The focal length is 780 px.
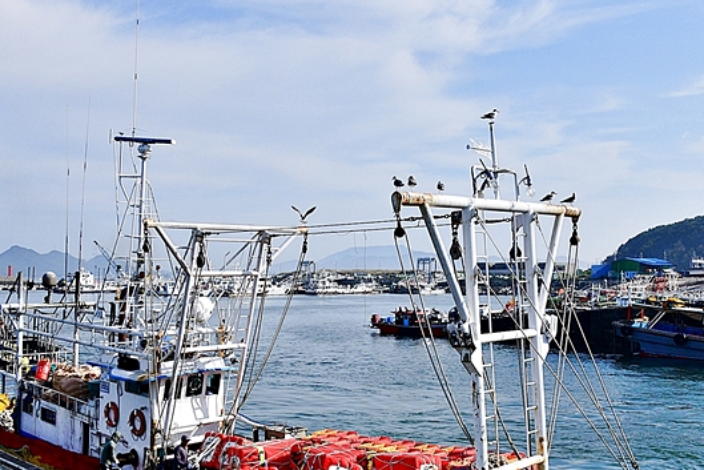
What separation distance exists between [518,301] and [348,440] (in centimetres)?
425

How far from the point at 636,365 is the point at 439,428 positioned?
75.7ft

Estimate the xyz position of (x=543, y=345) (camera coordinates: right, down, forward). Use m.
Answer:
(2.94, 1.70, 11.97)

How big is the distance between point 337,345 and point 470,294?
55.4 meters

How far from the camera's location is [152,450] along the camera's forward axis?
50.6ft

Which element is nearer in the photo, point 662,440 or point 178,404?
point 178,404

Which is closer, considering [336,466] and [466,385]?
[336,466]

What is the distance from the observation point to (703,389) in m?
37.9

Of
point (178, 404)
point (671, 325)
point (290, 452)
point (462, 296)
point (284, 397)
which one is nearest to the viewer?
point (462, 296)

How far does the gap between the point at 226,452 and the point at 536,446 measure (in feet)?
17.6

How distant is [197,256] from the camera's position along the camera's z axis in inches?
598

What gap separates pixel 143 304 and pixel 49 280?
8002 mm

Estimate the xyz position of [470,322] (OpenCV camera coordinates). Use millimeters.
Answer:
(1639, 1220, 10817)

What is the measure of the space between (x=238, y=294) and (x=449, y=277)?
6854 millimetres

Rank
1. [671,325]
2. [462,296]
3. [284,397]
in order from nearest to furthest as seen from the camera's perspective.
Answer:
[462,296]
[284,397]
[671,325]

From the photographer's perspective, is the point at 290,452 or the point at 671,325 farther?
the point at 671,325

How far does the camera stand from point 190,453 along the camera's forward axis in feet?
49.7

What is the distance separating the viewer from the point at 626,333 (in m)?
54.0

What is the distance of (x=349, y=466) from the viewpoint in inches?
480

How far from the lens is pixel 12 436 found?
19297 mm

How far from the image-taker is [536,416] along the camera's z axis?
476 inches

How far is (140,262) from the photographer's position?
18323 millimetres

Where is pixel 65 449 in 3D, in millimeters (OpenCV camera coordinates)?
(-6751, 5066, 18515)
